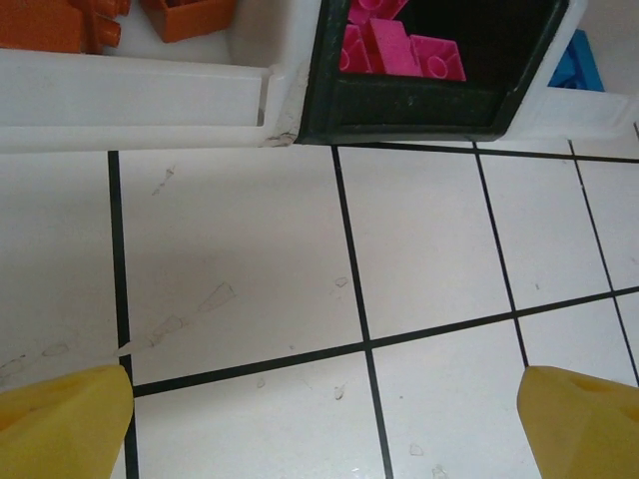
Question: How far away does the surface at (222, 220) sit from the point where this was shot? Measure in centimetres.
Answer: roughly 16.6 cm

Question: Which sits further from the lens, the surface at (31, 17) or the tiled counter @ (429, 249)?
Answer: the tiled counter @ (429, 249)

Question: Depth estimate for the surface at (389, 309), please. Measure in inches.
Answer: roughly 7.5 in

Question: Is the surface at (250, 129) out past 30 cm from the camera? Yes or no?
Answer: no

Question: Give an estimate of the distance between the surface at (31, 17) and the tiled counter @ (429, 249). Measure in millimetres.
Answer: roughly 186 mm

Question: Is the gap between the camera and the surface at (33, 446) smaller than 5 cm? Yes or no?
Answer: no

